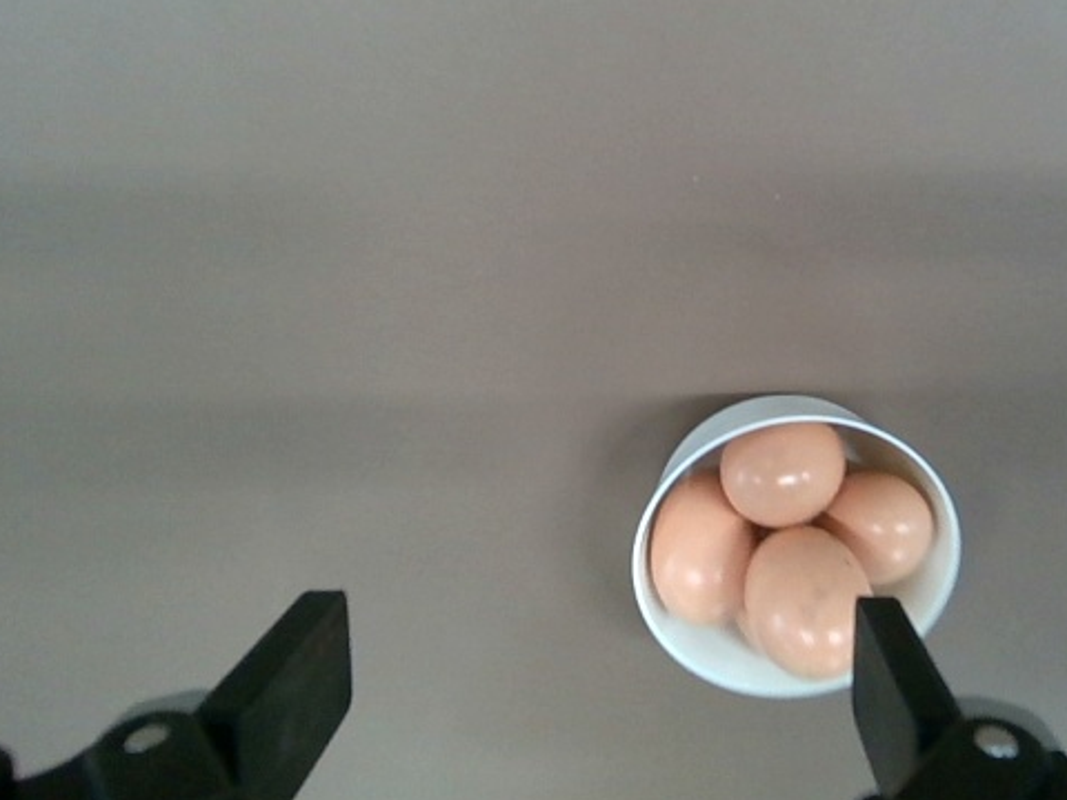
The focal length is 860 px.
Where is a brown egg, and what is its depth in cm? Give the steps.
Location: (805, 581)
Opposite edges: (786, 667), (822, 532)
Size in the image = √((822 − 786)² + (667 − 532)²) = 140 px
True size ≈ 4.4 cm
Depth = focal length × true size ÷ size in the image = 860 × 4.4 ÷ 140 = 27.0 cm
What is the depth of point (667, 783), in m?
0.39
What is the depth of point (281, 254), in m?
0.30
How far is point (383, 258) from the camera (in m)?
0.31
